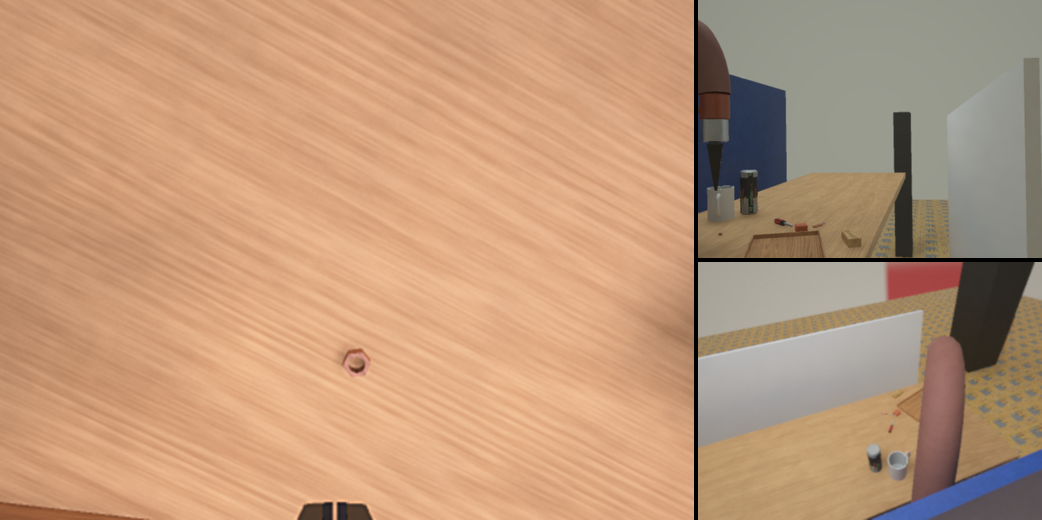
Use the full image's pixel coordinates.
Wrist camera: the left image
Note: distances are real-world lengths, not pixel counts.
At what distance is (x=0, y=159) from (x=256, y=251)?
10.1 centimetres

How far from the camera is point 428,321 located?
246 mm

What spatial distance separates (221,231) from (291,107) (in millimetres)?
54

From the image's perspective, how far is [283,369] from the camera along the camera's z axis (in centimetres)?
24.9

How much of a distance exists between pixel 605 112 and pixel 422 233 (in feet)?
0.264

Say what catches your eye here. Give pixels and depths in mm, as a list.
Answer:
- nut (357, 371): 246 mm

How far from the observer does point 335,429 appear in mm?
255

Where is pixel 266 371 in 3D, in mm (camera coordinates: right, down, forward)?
(-32, 45, 249)

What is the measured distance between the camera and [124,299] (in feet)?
0.791

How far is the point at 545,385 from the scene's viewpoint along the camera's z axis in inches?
9.96

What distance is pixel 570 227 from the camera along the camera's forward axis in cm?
23.9

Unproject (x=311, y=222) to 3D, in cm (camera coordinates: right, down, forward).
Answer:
(-1.3, -1.4, 23.7)

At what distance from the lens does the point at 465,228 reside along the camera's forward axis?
9.39 inches

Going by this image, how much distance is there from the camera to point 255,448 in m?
0.256

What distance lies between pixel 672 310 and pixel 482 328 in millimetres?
75
